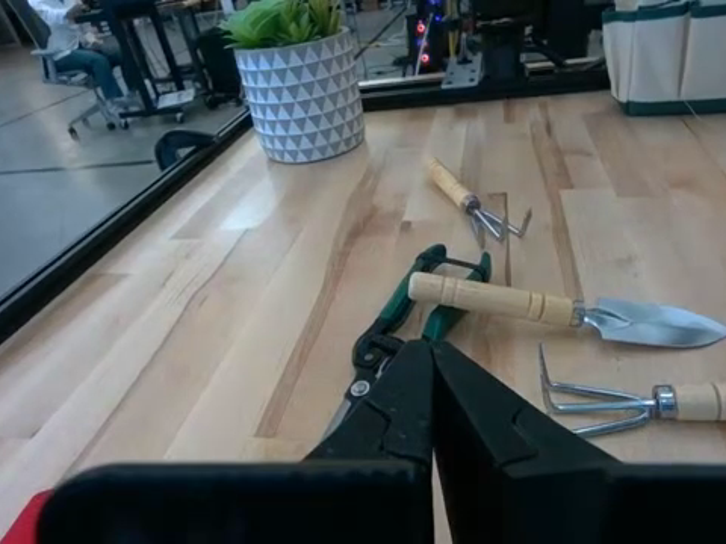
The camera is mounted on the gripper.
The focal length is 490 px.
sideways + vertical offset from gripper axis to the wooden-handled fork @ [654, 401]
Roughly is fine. 5 in to the right, then 3 in down
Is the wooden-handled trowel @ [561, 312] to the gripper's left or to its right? right
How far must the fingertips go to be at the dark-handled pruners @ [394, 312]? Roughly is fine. 8 in
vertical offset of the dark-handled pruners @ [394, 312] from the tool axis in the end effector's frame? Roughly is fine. 3 in down
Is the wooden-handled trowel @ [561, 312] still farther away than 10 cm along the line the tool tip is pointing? yes
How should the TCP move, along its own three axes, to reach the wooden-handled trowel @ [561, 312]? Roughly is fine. 3 in to the right, then 2 in down, then 6 in forward
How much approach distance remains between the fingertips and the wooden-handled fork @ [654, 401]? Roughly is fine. 4 in
